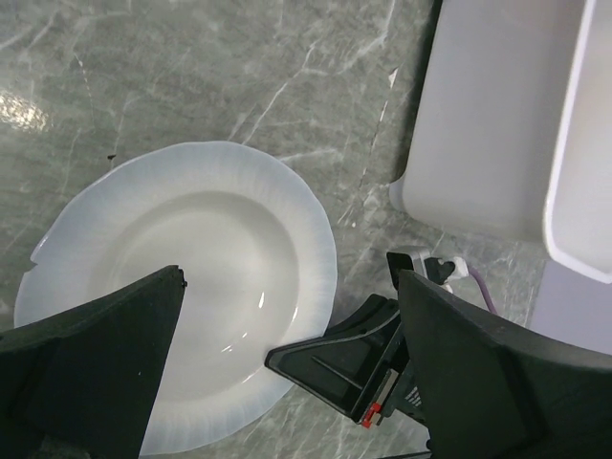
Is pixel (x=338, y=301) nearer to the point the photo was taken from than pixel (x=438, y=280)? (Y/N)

N

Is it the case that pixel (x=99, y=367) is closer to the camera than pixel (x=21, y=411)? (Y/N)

N

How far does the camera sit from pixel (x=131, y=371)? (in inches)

About 4.2 inches

